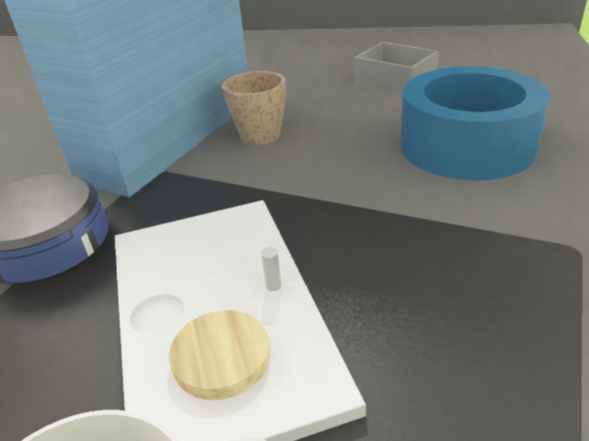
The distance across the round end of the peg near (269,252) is 0.9 cm.
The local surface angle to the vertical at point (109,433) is 0 degrees.
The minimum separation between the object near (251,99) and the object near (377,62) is 11.9 cm.
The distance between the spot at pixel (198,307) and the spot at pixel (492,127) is 23.5 cm.
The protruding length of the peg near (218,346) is 0.8 cm.
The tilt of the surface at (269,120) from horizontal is 78 degrees.
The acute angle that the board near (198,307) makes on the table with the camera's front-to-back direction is 15 degrees.
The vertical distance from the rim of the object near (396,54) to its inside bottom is 2.6 cm.
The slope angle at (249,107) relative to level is 82 degrees.
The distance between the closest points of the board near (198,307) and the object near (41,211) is 0.9 cm.
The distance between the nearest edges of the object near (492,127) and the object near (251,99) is 9.9 cm.
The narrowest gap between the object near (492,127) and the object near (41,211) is 23.6 cm.
